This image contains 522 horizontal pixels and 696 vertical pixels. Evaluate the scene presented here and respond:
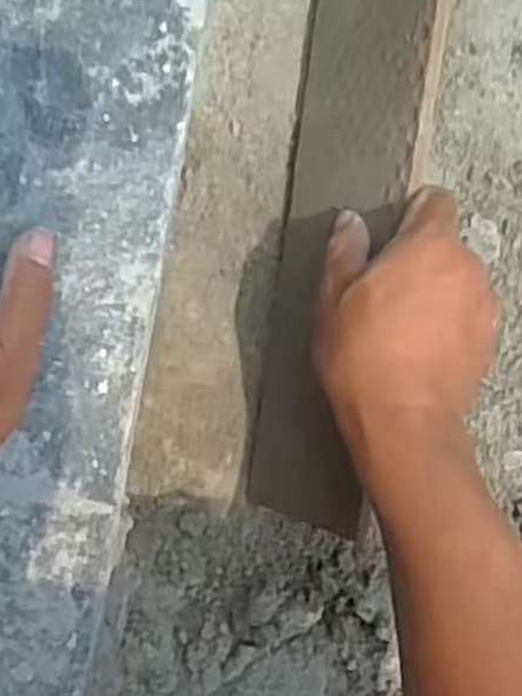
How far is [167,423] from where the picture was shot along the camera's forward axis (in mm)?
519

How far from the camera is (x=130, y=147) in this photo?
421 millimetres

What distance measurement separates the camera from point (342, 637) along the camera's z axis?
503mm

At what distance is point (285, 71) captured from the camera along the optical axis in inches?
20.41

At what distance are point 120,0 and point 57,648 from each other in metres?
0.29

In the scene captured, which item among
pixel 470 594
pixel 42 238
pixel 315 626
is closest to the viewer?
pixel 470 594

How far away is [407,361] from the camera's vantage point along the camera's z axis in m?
0.39

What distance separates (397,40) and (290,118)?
0.08 meters

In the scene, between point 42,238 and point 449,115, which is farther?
point 449,115

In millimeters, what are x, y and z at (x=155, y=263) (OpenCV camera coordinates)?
(-47, -38, 421)

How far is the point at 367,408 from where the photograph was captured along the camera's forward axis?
0.38 m

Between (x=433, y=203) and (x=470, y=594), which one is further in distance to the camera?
(x=433, y=203)

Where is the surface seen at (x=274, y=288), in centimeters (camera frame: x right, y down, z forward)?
(0.7, -3.2, 51.1)

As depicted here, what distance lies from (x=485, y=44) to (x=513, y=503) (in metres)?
0.25

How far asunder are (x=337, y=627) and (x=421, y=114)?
0.898ft

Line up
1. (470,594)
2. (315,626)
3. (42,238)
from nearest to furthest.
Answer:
(470,594)
(42,238)
(315,626)

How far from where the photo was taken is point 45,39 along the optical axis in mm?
424

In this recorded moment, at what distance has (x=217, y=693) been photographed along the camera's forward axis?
50.0cm

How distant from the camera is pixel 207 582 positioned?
51.1 centimetres

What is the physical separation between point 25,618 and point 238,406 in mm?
163

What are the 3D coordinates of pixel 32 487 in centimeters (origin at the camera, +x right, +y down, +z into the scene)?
(-10.6, 6.5, 42.7)

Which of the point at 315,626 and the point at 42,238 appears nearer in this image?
the point at 42,238

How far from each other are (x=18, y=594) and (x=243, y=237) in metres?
0.22
